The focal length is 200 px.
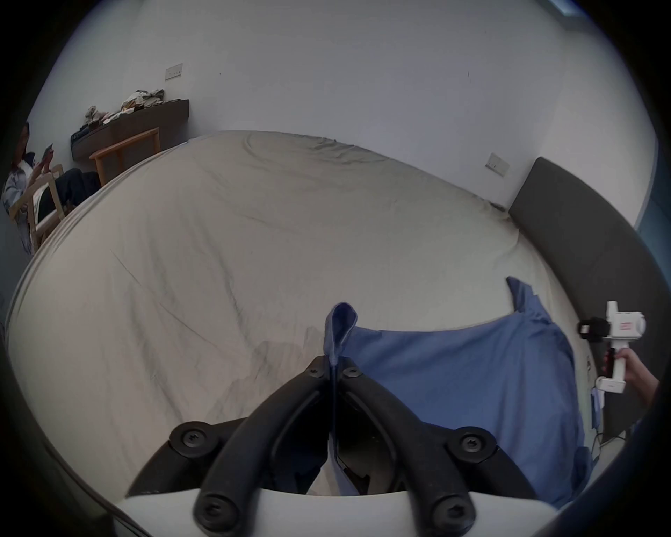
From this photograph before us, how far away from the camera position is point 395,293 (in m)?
0.282

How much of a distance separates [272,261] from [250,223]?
0.340ft

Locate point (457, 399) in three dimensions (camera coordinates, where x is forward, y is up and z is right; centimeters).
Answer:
(17.8, -15.8, 14.7)

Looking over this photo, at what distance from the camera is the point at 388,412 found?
0.057 meters

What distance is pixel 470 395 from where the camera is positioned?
183 mm

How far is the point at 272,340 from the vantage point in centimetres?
19.7

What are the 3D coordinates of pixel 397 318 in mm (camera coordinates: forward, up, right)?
(253, -65, 83)

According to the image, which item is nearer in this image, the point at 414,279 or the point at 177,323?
the point at 177,323

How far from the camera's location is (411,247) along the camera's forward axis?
1.241 ft

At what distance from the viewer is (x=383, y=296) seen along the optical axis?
274 millimetres

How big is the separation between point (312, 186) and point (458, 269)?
1.302 feet

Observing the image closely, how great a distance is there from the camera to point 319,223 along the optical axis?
0.363 m

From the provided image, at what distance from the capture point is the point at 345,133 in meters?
0.912

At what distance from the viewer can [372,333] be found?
0.227 metres

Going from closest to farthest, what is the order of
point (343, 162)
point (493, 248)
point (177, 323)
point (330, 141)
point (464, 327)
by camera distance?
point (177, 323), point (464, 327), point (493, 248), point (343, 162), point (330, 141)

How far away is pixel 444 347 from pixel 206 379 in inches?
11.23

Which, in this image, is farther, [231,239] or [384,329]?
[231,239]

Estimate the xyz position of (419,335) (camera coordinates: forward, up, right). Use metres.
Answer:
(0.236, -0.087, 0.109)

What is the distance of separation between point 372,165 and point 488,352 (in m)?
0.768

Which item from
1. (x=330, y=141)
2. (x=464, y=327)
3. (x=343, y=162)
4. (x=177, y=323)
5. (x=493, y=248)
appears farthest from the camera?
(x=330, y=141)

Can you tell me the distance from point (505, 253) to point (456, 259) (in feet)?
1.050

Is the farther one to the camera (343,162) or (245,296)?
(343,162)

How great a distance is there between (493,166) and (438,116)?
18.61 inches
